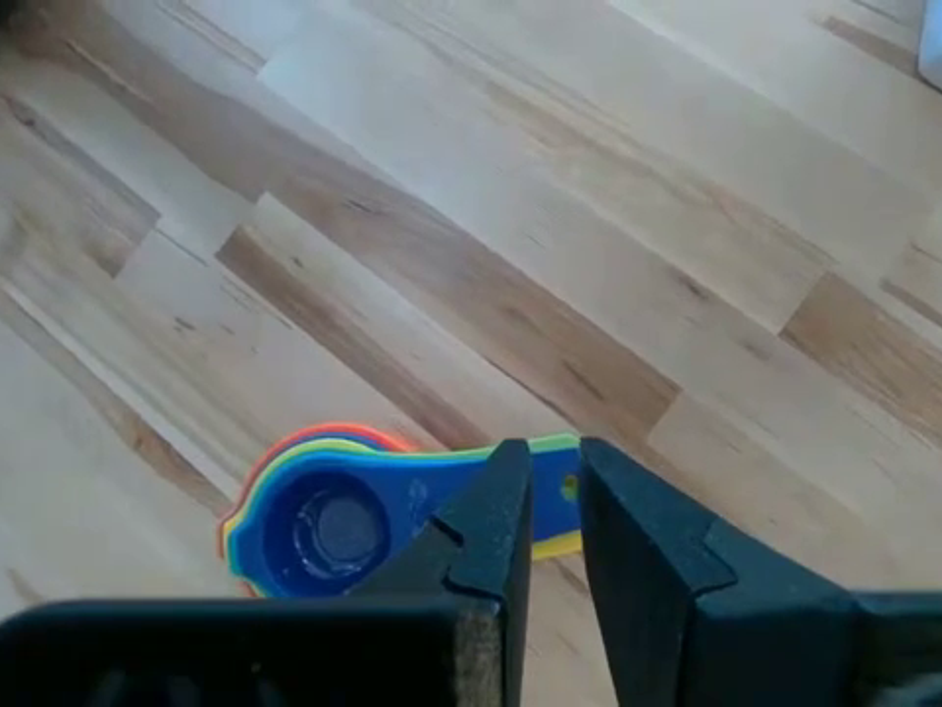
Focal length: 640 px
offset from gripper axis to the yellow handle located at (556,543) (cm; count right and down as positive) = [1.0, 8.9]
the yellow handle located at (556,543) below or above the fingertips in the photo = below
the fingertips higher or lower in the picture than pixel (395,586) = higher
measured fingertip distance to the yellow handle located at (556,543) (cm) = 13.3
